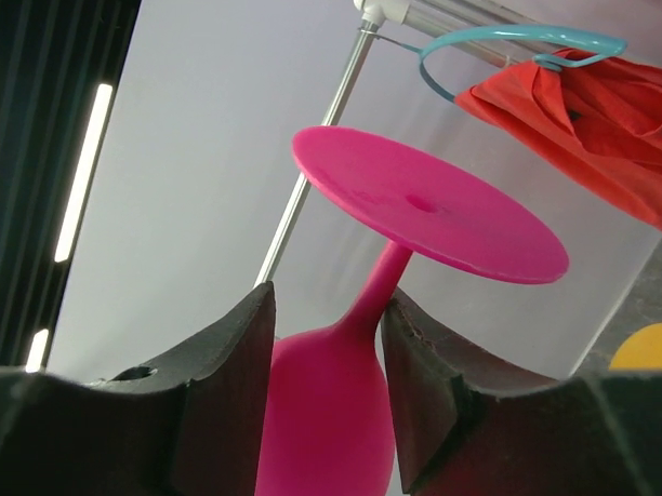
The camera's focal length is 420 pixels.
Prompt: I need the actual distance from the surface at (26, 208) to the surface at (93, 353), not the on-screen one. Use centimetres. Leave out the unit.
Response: 192.5

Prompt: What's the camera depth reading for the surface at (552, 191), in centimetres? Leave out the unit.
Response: 71.8

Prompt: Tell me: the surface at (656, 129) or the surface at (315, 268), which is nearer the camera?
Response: surface at (656, 129)

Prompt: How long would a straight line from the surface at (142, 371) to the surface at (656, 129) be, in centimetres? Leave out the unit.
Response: 42.1

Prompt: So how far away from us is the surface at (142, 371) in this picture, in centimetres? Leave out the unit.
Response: 7.6

